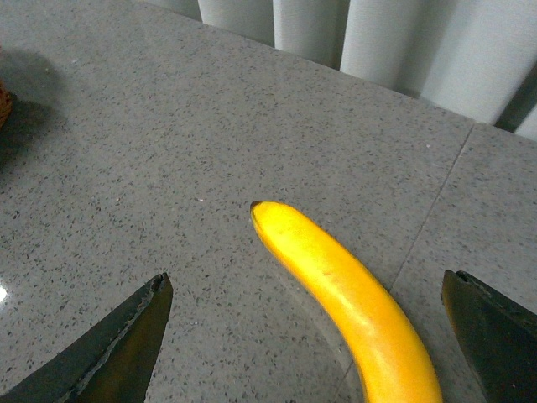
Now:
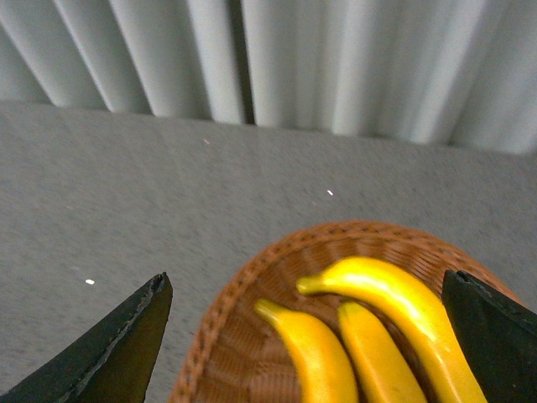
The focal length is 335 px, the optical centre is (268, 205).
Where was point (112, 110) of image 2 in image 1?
[281, 48]
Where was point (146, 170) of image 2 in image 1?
[324, 164]
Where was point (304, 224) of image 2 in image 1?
out of view
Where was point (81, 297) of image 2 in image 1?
[196, 388]
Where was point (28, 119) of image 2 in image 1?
[167, 37]
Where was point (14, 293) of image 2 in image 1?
hidden
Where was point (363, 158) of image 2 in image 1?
out of view
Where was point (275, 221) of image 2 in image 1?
out of view
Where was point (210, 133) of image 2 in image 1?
[434, 126]
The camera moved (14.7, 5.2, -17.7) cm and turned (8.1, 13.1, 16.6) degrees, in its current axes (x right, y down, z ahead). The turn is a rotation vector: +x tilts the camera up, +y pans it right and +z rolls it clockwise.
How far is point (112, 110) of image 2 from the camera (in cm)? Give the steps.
Same point in image 1: (281, 48)
Lens distortion: small
Corrected for the turn = (281, 48) rotated by (-8.1, -13.1, -16.6) degrees = (168, 112)
Parallax in x = 168 - 112 = 56 px
Pixels from centre = 168 - 268 = -100 px
Depth = (focal length · move right - pixels from centre · move ahead) / parallax = (335 · 14.7 - (-100) · (-17.7)) / 56 = (4924.5 - 1770) / 56 = 3154.5 / 56 = 56.3 cm
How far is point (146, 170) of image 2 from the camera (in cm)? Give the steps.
Same point in image 1: (324, 164)
Lens distortion: small
Corrected for the turn = (324, 164) rotated by (-8.1, -13.1, -16.6) degrees = (241, 208)
Parallax in x = 241 - 146 = 95 px
Pixels from centre = 241 - 268 = -27 px
Depth = (focal length · move right - pixels from centre · move ahead) / parallax = (335 · 14.7 - (-27) · (-17.7)) / 95 = (4924.5 - 477.9) / 95 = 4446.6 / 95 = 46.8 cm
